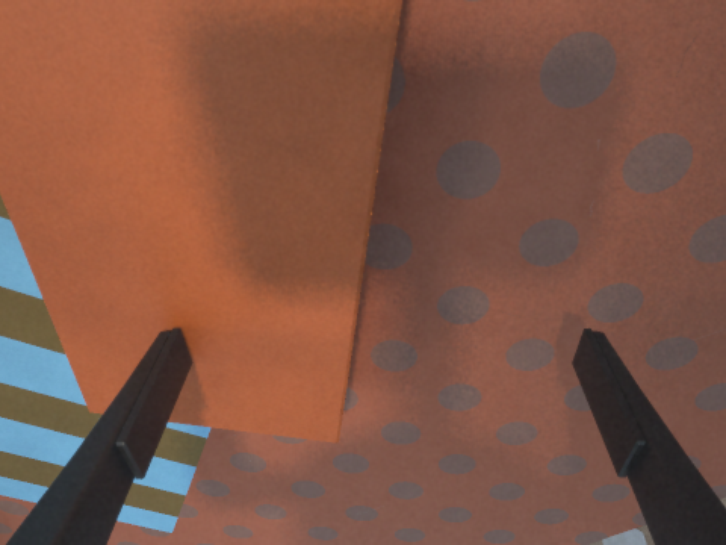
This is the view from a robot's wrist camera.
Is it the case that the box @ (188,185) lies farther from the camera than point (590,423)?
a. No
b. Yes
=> a. No
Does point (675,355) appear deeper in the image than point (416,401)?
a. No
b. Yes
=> a. No
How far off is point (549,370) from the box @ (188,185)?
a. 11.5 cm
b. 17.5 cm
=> a. 11.5 cm
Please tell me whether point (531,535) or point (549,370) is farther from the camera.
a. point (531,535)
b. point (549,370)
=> a. point (531,535)
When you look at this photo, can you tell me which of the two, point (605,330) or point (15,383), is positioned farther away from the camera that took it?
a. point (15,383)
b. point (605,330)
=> a. point (15,383)
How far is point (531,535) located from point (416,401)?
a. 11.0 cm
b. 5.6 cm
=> a. 11.0 cm
